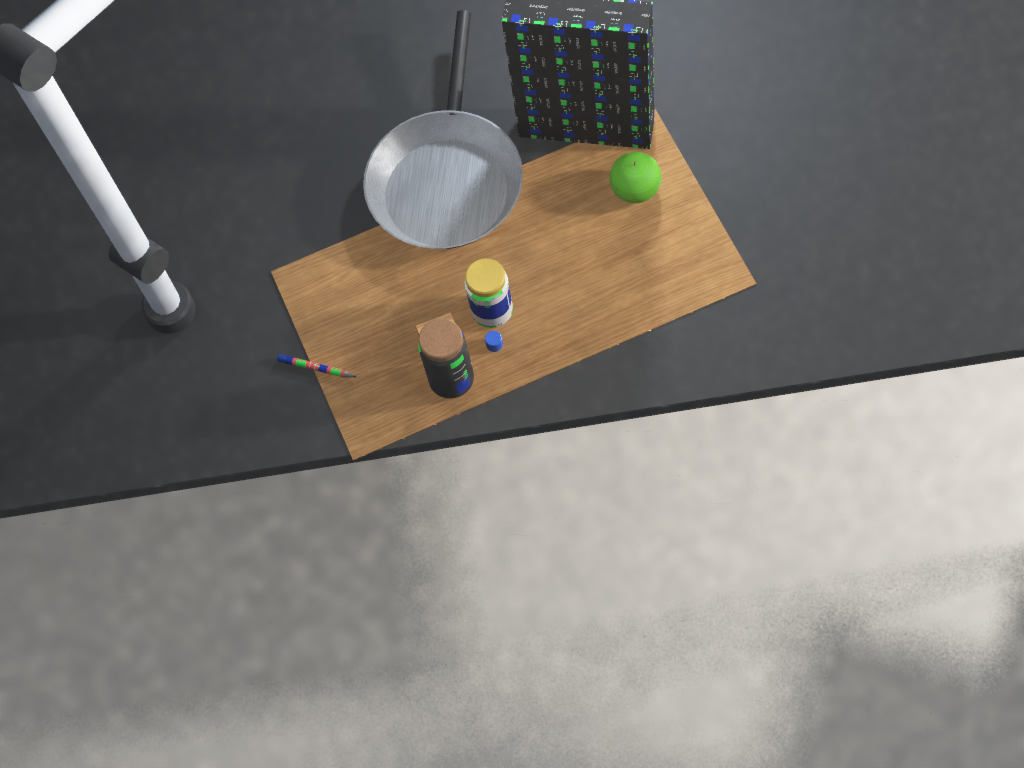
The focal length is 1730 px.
The distance between the lens and the spot at <569, 130> is 2.62 m.
The pan located at <444, 170> appears at a camera distance of 2.64 m.
The camera is separated from the marker located at <313, 366> by 2.52 m.
From where the picture was taken, the jar located at <488, 293> is about 2.43 m away.
Of the box located at <582, 70> and the spot at <854, 575>, the camera is farther from the spot at <854, 575>.
In this image, the depth of the spot at <601, 120> is roughly 2.58 m.
Of the spot at <487, 203> and the spot at <3, 27>, the one with the larger depth is the spot at <487, 203>.
Seen from the camera, the spot at <48, 267> lies at a depth of 2.64 m.
